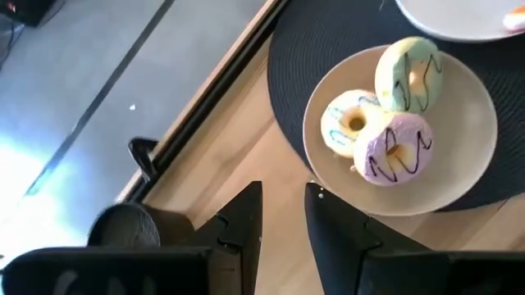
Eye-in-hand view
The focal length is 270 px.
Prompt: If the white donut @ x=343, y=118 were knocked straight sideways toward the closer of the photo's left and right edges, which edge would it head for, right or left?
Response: Right

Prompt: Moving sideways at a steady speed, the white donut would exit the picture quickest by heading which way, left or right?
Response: Right

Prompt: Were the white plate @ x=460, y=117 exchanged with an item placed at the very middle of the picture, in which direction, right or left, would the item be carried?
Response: Right

